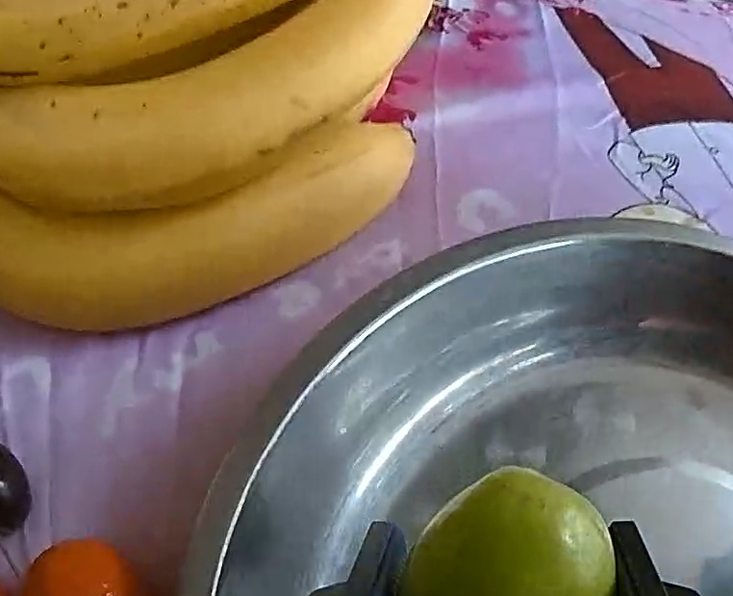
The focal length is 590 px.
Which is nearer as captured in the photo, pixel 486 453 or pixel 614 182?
pixel 486 453

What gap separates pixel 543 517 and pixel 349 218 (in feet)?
0.41

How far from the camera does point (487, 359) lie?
0.15 m

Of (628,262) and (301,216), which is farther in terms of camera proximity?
(301,216)

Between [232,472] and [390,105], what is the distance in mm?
172

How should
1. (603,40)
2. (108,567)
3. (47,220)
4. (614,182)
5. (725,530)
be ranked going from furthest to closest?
1. (603,40)
2. (614,182)
3. (47,220)
4. (725,530)
5. (108,567)

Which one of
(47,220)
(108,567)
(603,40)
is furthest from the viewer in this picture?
(603,40)

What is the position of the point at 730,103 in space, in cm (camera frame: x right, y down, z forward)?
(18.2, -11.0, 25.5)

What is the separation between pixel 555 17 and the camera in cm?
29.5

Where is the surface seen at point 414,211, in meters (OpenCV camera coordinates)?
(0.016, -0.030, 0.205)

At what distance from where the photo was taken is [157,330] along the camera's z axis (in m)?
0.18

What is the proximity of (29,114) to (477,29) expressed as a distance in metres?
0.22

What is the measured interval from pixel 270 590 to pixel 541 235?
0.11m

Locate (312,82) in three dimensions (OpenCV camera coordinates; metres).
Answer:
(-0.018, -0.062, 0.162)

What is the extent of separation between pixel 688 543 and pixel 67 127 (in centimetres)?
20.6

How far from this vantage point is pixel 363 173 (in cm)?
19.2

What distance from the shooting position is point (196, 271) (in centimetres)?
17.2

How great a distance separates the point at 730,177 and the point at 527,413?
0.515ft

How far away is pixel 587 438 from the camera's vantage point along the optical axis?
0.501ft

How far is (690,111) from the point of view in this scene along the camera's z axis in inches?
9.73

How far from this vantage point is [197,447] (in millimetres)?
156

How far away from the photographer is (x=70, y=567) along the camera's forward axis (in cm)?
11.0

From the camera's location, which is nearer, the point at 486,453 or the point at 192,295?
the point at 486,453
